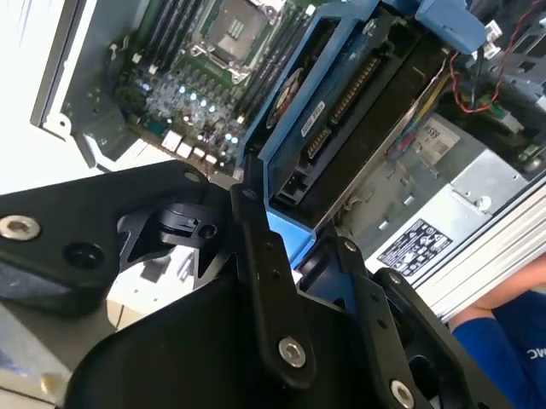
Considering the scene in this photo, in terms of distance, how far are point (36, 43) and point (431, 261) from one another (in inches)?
16.18

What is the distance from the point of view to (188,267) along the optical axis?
0.575m

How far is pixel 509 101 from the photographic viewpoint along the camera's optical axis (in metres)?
0.334

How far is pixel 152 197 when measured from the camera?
8.9 centimetres

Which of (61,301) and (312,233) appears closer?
(61,301)

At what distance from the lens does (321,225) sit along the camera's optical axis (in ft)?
0.446

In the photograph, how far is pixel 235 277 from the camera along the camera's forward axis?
0.285 ft

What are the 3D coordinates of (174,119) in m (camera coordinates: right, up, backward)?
(-0.126, 0.108, -0.432)

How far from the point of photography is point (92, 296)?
6.4cm

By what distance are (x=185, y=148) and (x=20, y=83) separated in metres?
0.181

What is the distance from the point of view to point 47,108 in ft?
0.924

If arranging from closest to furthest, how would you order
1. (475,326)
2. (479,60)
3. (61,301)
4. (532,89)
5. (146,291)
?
(61,301), (532,89), (479,60), (146,291), (475,326)

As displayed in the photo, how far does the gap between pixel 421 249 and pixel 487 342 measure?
0.499 m

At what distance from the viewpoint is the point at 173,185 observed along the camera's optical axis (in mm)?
96

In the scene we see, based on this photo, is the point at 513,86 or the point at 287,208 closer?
the point at 287,208

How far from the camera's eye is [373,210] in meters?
0.399

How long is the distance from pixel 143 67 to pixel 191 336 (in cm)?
40.7

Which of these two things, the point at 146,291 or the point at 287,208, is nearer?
the point at 287,208

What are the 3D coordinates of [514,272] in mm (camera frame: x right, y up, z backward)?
(271, -77, -375)

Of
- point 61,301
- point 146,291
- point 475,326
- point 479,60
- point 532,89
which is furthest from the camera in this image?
point 475,326

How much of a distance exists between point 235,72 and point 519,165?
32.0 cm

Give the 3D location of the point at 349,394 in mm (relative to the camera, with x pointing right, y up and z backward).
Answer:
(16, -39, -68)

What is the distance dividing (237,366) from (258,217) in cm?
4.8
